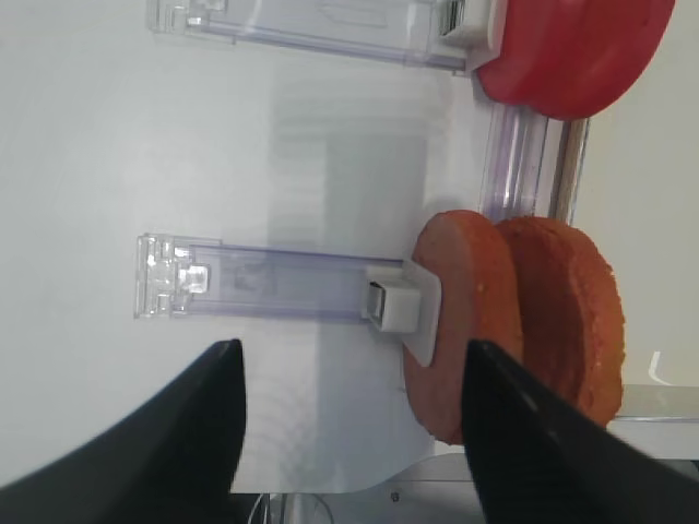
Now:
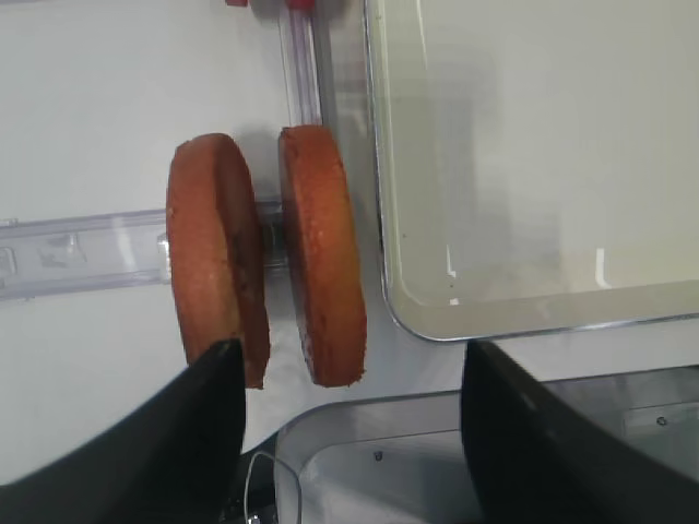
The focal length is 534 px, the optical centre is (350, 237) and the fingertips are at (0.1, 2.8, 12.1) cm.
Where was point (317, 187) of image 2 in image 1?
[595, 286]
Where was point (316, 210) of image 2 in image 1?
[596, 306]
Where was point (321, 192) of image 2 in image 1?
[603, 292]
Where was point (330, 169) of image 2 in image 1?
[603, 272]
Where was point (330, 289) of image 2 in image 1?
[602, 376]
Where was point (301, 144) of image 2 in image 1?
[571, 242]
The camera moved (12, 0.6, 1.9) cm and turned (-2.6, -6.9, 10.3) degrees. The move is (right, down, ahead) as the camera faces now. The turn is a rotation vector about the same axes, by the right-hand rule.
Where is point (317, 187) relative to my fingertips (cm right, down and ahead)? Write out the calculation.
Same point in image 1: (595, 286)
Lens distortion: small
Corrected for the turn = (595, 286) rotated by (2.6, 6.9, -10.3) degrees = (680, 211)
Parallax in x = 680 - 317 = 363 px
Pixels from centre = 680 - 350 = 330 px
Depth = (focal length * move right - pixels from centre * move ahead) / parallax = (534 * 12 - 330 * 1.9) / 363 = (6408 - 627) / 363 = 5781 / 363 = 15.9 cm
Right of the camera = (x - centre x) * depth / focal length = (317 - 350) * 15.9 / 534 = -1.0 cm
Down from the camera = (y - centre y) * depth / focal length = (187 - 237) * 15.9 / 534 = -1.5 cm
Offset = (right, down, depth) - fingertips = (-1.0, -1.5, 15.9) - (0.1, 2.8, 12.1) = (-1.1, -4.3, 3.8) cm
Would closing now pinch that exact spot? no
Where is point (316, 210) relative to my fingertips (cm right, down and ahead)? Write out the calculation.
Same point in image 1: (596, 306)
Lens distortion: small
Corrected for the turn = (596, 306) rotated by (2.6, 6.9, -10.3) degrees = (685, 231)
Parallax in x = 685 - 316 = 369 px
Pixels from centre = 685 - 350 = 335 px
Depth = (focal length * move right - pixels from centre * move ahead) / parallax = (534 * 12 - 335 * 1.9) / 369 = (6408 - 636.5) / 369 = 5771.5 / 369 = 15.6 cm
Right of the camera = (x - centre x) * depth / focal length = (316 - 350) * 15.6 / 534 = -1.0 cm
Down from the camera = (y - centre y) * depth / focal length = (210 - 237) * 15.6 / 534 = -0.8 cm
Offset = (right, down, depth) - fingertips = (-1.0, -0.8, 15.6) - (0.1, 2.8, 12.1) = (-1.1, -3.6, 3.5) cm
Would closing now pinch that exact spot? no
